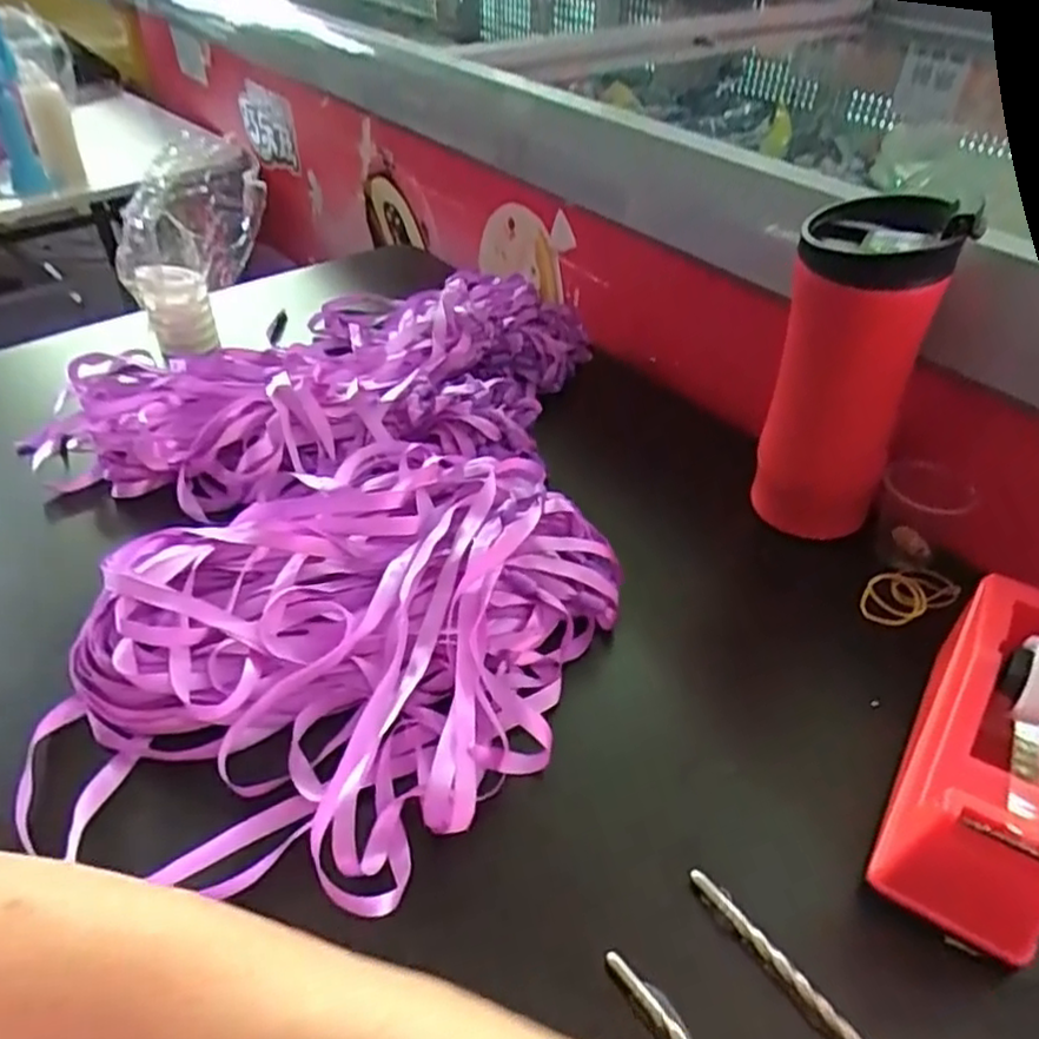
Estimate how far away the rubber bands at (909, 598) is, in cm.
45.7
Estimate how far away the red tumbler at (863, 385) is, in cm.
44.6
